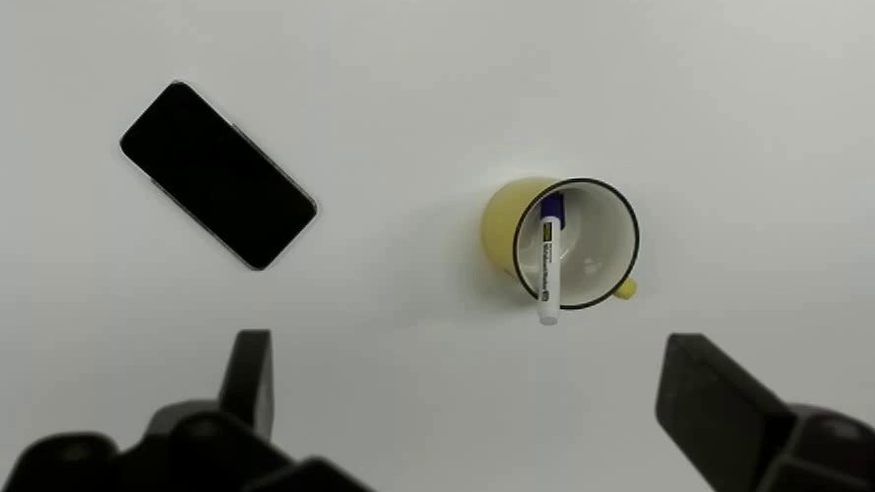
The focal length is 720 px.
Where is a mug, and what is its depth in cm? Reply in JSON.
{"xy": [599, 242], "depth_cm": 55.9}
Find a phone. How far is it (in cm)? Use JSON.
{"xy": [197, 155], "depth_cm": 55.2}
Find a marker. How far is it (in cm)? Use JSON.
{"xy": [551, 203], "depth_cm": 56.2}
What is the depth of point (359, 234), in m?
0.582
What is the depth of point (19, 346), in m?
0.570
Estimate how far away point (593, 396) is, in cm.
64.3
